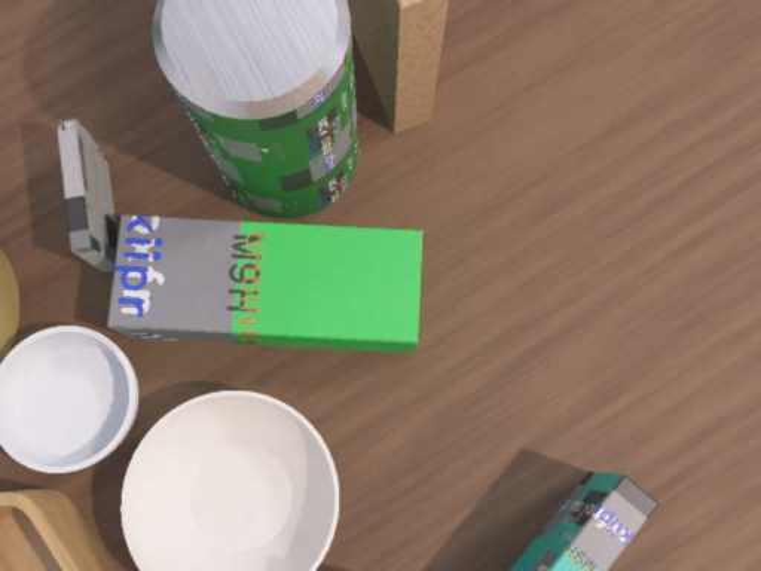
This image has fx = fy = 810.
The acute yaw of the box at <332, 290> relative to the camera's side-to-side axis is 3 degrees.
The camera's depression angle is 78 degrees.
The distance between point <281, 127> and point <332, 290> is 85 millimeters.
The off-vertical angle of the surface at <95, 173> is 0 degrees.
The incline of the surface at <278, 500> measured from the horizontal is 0 degrees.
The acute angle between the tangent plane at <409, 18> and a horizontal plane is 90 degrees.
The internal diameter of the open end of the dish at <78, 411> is 57 millimeters.
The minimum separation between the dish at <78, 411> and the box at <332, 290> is 5 millimeters.
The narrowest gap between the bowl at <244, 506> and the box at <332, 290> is 23 millimeters.
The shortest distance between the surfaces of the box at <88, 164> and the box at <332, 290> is 8 millimeters.
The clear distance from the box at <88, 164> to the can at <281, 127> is 52 millimeters.
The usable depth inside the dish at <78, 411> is 16 millimeters.
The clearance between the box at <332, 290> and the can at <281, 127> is 10 millimeters.
